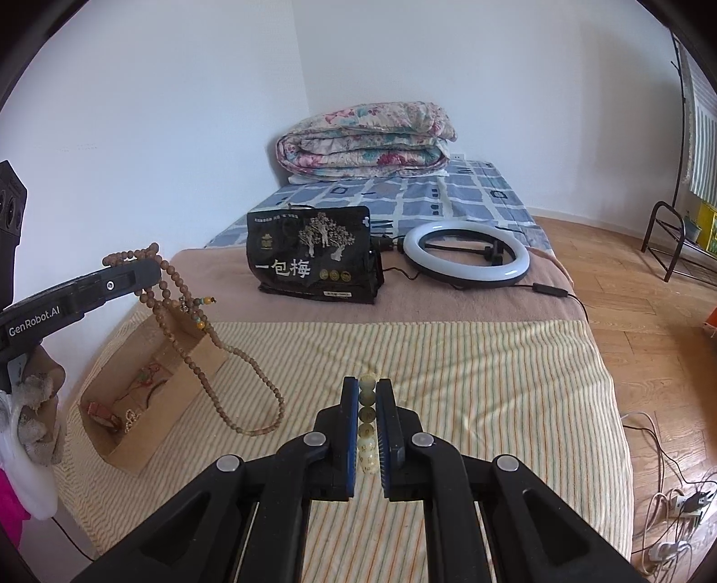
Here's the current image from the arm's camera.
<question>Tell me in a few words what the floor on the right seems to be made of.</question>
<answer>Wood or wood-look planks</answer>
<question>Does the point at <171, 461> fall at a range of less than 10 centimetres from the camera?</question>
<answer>No.</answer>
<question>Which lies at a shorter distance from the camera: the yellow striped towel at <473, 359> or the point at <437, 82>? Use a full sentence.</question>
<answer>In this photo, of the yellow striped towel at <473, 359> and the point at <437, 82>, the one closer to the camera is the yellow striped towel at <473, 359>.</answer>
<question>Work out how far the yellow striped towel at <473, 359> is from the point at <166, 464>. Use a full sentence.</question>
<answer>In the real scene, the yellow striped towel at <473, 359> and the point at <166, 464> are separated by 42.0 centimetres, point to point.</answer>
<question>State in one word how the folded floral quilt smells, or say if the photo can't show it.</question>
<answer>Unknown</answer>
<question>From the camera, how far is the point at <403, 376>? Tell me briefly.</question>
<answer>The point at <403, 376> is at a depth of 32.0 centimetres.</answer>
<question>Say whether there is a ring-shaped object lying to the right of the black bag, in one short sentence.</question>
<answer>Yes, a white and black ring-shaped object lies to the right of the bag.</answer>
